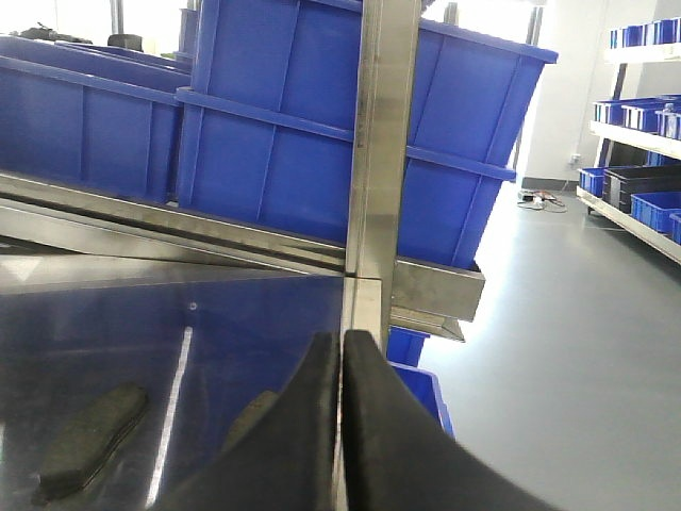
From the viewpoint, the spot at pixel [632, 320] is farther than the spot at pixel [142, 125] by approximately 1.74 metres.
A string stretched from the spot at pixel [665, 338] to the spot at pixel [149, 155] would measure 2.39 metres.
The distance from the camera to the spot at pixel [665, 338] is 2.36 metres.
